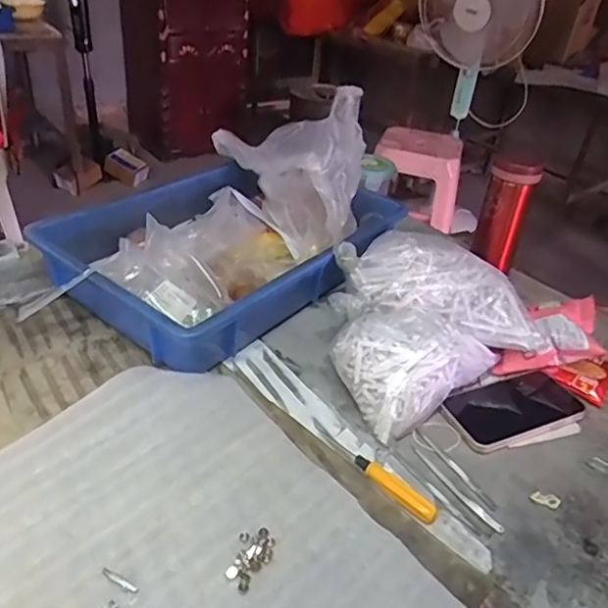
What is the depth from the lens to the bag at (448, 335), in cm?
61.8
